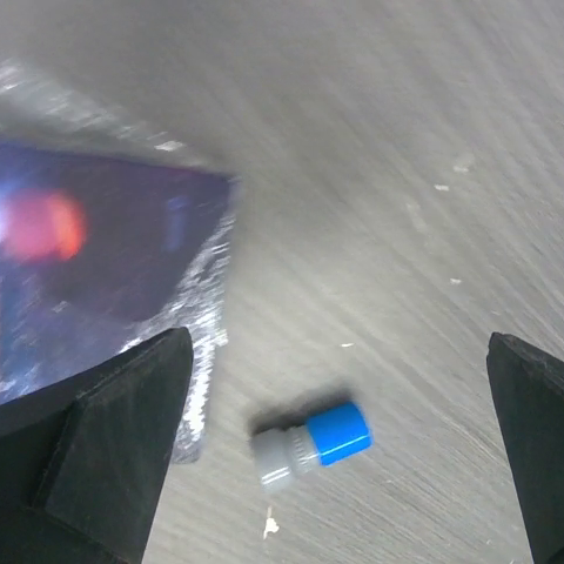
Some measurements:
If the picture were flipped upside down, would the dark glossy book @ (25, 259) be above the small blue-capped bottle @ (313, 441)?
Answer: no
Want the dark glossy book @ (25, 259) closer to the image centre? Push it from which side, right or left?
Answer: left
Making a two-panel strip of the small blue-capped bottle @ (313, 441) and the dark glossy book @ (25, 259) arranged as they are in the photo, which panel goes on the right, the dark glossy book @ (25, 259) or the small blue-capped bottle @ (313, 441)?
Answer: the small blue-capped bottle
